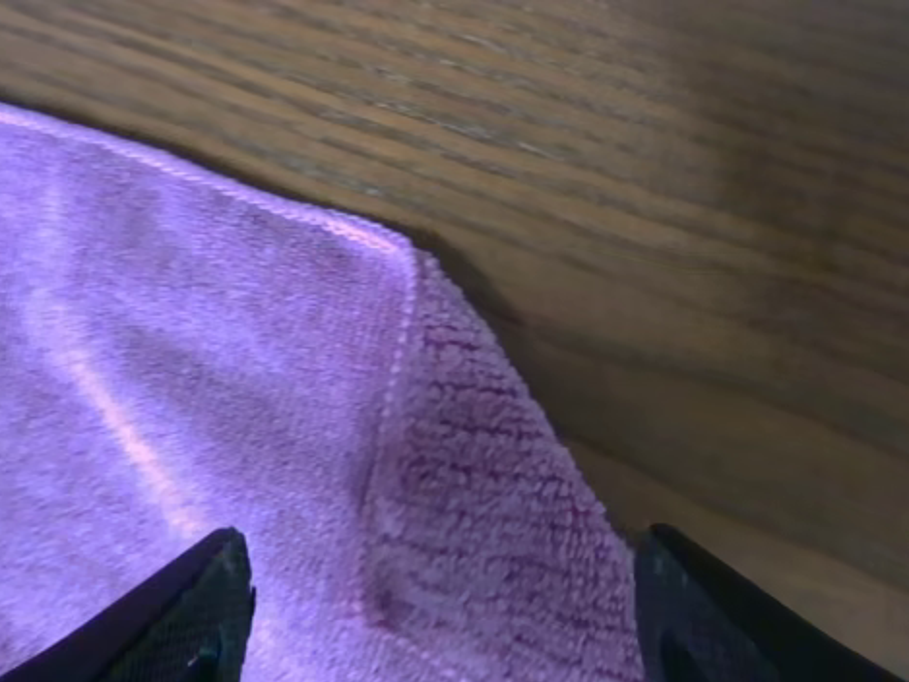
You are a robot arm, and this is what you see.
To center the purple cloth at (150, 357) on the tool axis, the gripper moves 6 cm to the left and 1 cm up.
In the pointing direction, the distance still to close between the jaws and the purple cloth is 5 cm.
